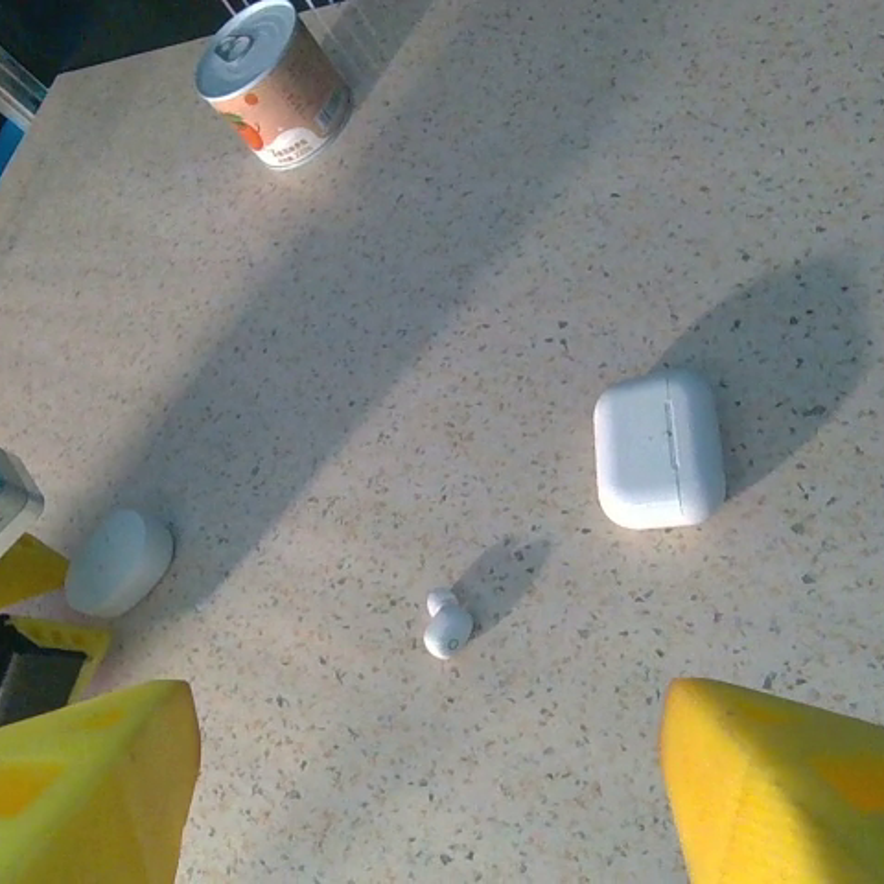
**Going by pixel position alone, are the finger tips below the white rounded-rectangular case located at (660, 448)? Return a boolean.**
True

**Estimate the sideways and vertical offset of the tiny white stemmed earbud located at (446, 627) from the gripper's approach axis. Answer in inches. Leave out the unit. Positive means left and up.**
-0.4, -4.4

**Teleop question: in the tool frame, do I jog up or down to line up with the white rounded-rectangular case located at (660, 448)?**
down

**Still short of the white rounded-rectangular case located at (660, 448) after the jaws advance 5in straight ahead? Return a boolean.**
True

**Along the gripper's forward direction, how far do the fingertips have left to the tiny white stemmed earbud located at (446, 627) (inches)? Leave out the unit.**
5.9

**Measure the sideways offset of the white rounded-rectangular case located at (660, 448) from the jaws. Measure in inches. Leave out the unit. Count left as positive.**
-3.3

